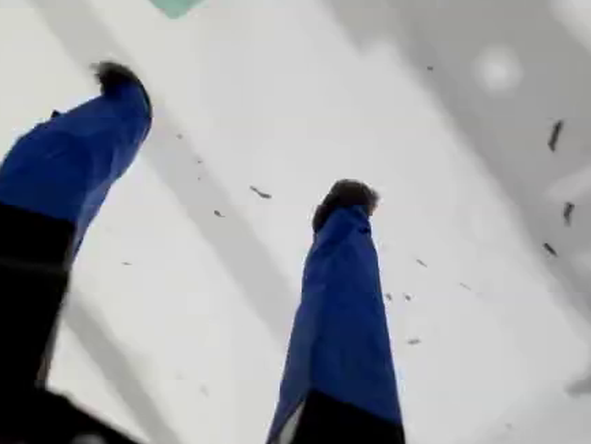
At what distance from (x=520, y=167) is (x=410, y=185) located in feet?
0.14

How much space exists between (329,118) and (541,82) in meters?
0.08

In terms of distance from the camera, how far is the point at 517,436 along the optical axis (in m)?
0.30

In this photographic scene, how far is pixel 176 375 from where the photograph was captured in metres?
0.39

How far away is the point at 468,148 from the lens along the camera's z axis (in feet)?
0.81

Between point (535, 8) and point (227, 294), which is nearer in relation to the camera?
point (535, 8)

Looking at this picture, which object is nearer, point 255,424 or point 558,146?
point 558,146

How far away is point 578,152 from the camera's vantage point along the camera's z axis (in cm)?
23.0

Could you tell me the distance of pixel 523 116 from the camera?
23.3cm

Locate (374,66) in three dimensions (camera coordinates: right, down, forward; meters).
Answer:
(0.029, -0.057, 0.249)

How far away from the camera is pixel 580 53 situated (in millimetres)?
215

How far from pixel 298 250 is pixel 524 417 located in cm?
12.6

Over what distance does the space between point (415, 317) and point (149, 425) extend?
21.7 cm

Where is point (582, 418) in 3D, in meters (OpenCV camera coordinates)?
(0.122, 0.084, 0.281)

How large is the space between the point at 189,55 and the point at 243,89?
0.088 ft

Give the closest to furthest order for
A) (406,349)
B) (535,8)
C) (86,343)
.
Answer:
1. (535,8)
2. (406,349)
3. (86,343)

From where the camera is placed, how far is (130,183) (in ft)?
1.10

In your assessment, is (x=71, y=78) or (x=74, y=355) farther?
(x=74, y=355)

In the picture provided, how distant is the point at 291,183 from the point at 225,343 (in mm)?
114

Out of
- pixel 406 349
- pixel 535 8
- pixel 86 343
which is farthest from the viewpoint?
pixel 86 343

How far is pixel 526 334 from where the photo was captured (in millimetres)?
275

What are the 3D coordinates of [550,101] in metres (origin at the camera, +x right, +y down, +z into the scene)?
(0.086, -0.040, 0.226)

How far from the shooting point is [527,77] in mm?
226
